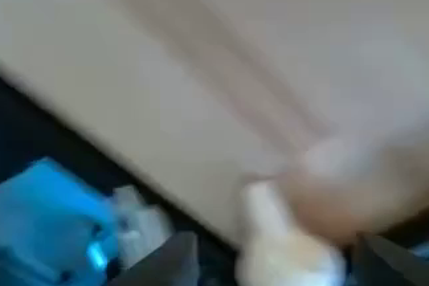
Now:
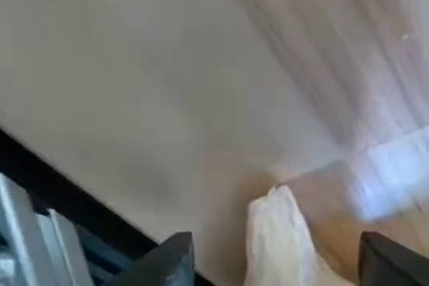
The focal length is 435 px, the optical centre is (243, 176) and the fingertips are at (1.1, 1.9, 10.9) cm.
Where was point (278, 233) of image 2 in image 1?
[265, 209]
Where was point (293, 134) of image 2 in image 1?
[257, 149]
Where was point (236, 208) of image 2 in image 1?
[236, 192]
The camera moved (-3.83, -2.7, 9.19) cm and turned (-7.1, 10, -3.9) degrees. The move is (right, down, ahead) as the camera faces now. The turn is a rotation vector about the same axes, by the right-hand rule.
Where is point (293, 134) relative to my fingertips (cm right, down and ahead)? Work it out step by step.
Match in image 1: (257, 149)
Lens distortion: small
Without the rotation = (257, 149) rotated by (7.1, -10, 3.9) degrees = (184, 92)
Shift in x = 184 − 293 = -109 px
Pixels from centre = 184 − 243 = -59 px
Depth = (focal length × move right − pixels from centre × move ahead) ÷ shift = (435 × (-3.83) − (-59) × 9.19) ÷ (-109) = (-1666.05 − (-542.21)) ÷ (-109) = -1123.84 ÷ (-109) = 10.3 cm
Right of the camera = (x − centre x) × depth ÷ focal length = (293 − 243) × 10.3 ÷ 435 = 1.2 cm
Down from the camera = (y − centre y) × depth ÷ focal length = (134 − 176) × 10.3 ÷ 435 = -1.0 cm
From the fingertips = (right, down, depth) − fingertips = (1.2, -1.0, 10.3) − (1.1, 1.9, 10.9) = (0.1, -2.9, -0.6) cm
Between the fingers? no
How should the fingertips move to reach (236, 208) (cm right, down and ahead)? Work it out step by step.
Match in image 1: (236, 192)
Lens distortion: small
Without the rotation = (236, 192) rotated by (7.1, -10, 3.9) degrees = (160, 135)
Shift in x = 160 − 236 = -76 px
Pixels from centre = 160 − 243 = -83 px
Depth = (focal length × move right − pixels from centre × move ahead) ÷ shift = (435 × (-3.83) − (-83) × 9.19) ÷ (-76) = (-1666.05 − (-762.77)) ÷ (-76) = -903.28 ÷ (-76) = 11.9 cm
Right of the camera = (x − centre x) × depth ÷ focal length = (236 − 243) × 11.9 ÷ 435 = -0.2 cm
Down from the camera = (y − centre y) × depth ÷ focal length = (208 − 176) × 11.9 ÷ 435 = 0.9 cm
From the fingertips = (right, down, depth) − fingertips = (-0.2, 0.9, 11.9) − (1.1, 1.9, 10.9) = (-1.3, -1.0, 1.0) cm
Between the fingers? maybe
